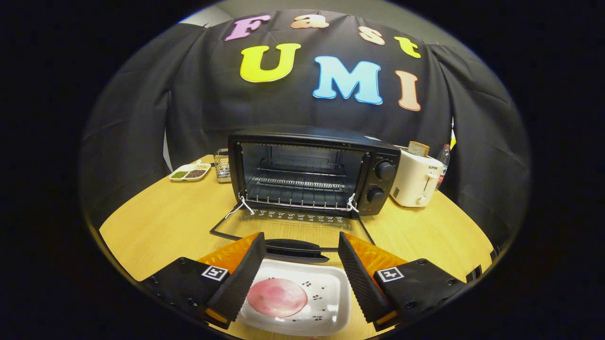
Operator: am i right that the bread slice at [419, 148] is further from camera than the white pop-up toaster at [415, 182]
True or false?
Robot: True
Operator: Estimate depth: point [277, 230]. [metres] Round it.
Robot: Close to 0.28 m.
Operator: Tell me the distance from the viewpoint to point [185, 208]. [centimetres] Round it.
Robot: Depth: 28 cm.
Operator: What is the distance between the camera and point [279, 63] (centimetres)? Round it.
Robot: I'd estimate 51 cm.
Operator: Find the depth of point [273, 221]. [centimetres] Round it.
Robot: 30 cm.
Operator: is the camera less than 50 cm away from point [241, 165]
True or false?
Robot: True
